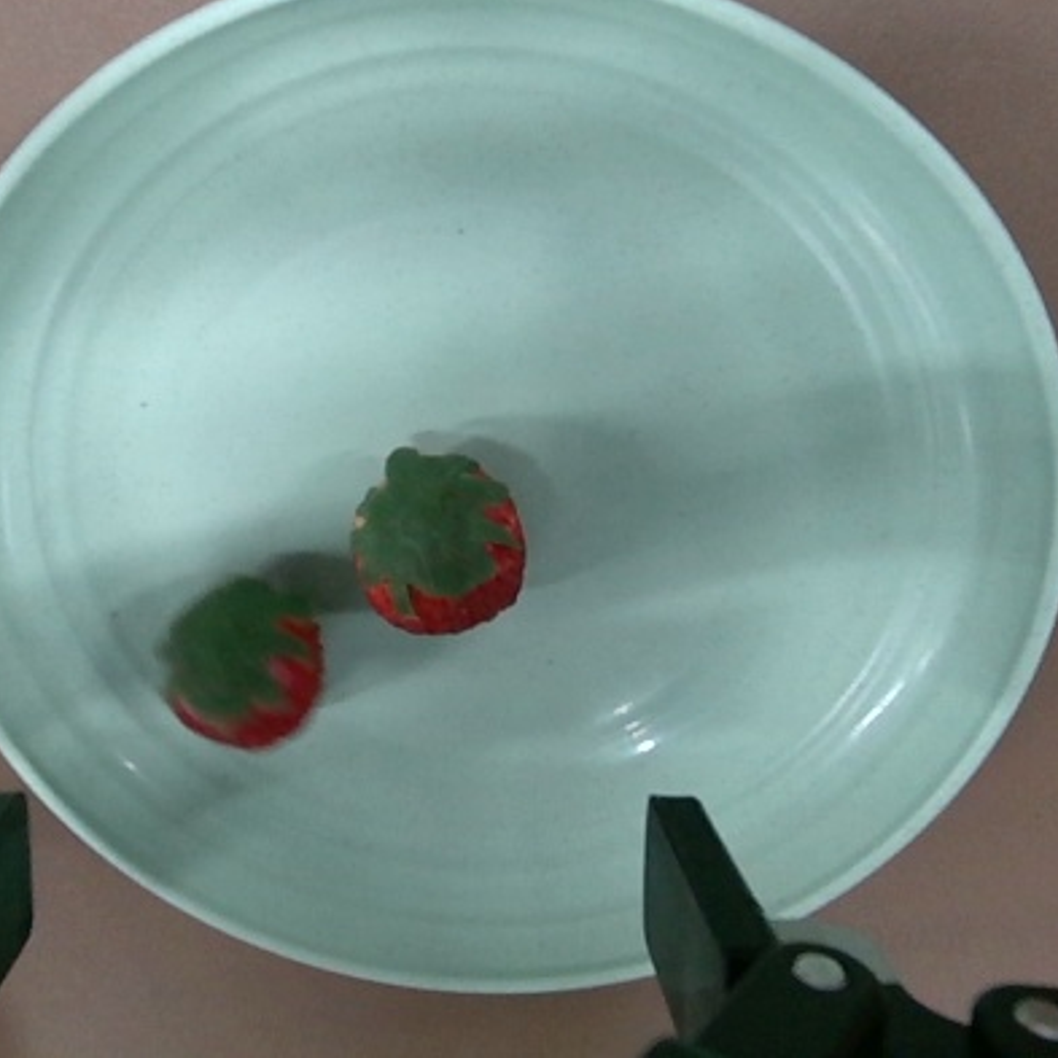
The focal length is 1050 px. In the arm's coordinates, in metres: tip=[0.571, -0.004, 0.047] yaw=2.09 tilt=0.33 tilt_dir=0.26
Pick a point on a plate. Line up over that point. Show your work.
Plate: pixel (550, 216)
Where the gripper would land: (377, 630)
Offset right in the image ≈ 0.031 m
Offset up in the image ≈ 0.084 m
Image right, in the arm's axes = (cos(yaw), sin(yaw)) = (cos(2.09), sin(2.09)) = (-0.496, 0.868)
Image up, in the arm's axes = (-sin(yaw), cos(yaw)) = (-0.868, -0.496)
Move = offset right × image right + offset up × image up = 0.031 × (-0.496, 0.868) + 0.084 × (-0.868, -0.496) = (-0.088, -0.015) m
Goal = tip + move = (0.571, -0.004) + (-0.088, -0.015) = (0.483, -0.019) m
Distance to move = √((-0.088)² + (-0.015)²) = 0.089 m
Lined up before the move (within 0.02 m)? 0.089 ≥ 0.02, so no
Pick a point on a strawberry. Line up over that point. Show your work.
Strawberry: pixel (437, 539)
Where the gripper would land: (377, 630)
Offset right in the image ≈ 0.013 m
Offset up in the image ≈ 0.035 m
Image right, in the arm's axes = (cos(yaw), sin(yaw)) = (cos(2.09), sin(2.09)) = (-0.496, 0.868)
Image up, in the arm's axes = (-sin(yaw), cos(yaw)) = (-0.868, -0.496)
Move = offset right × image right + offset up × image up = 0.013 × (-0.496, 0.868) + 0.035 × (-0.868, -0.496) = (-0.037, -0.006) m
Goal = tip + move = (0.571, -0.004) + (-0.037, -0.006) = (0.534, -0.010) m
Distance to move = √((-0.037)² + (-0.006)²) = 0.037 m
Lined up before the move (within 0.02 m)? 0.037 ≥ 0.02, so no
